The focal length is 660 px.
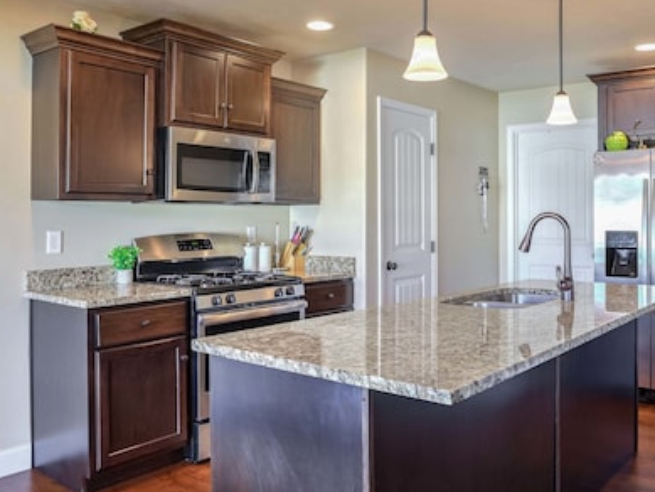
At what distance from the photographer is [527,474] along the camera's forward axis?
88.2 inches

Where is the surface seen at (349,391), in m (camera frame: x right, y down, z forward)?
(0.06, 0.36, 1.63)

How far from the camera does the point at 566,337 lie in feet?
6.29

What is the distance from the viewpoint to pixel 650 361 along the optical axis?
4161mm

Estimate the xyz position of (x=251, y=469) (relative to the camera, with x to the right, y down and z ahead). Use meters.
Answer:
(-0.20, 0.61, 1.88)

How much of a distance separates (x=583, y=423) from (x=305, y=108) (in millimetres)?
2634

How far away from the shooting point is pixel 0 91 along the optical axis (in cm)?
335

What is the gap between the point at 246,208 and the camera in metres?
4.42

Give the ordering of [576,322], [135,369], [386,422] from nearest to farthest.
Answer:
[386,422] < [576,322] < [135,369]

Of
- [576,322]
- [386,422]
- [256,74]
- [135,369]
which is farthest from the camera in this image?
[256,74]

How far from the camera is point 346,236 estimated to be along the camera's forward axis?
440 centimetres

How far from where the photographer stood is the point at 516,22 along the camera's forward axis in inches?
143

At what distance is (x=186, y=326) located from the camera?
3381 mm

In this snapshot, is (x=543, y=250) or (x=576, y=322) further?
(x=543, y=250)

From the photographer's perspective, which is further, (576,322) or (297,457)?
(576,322)

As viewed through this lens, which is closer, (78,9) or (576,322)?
(576,322)

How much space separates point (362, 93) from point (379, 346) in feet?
9.09

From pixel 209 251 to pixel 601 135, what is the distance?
2828 mm

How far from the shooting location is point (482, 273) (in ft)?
18.0

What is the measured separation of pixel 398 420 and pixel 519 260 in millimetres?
4191

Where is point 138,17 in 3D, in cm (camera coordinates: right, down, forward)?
(-101, -125, 373)

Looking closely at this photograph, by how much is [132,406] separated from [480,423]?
1846 millimetres

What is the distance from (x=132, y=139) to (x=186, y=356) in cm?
112
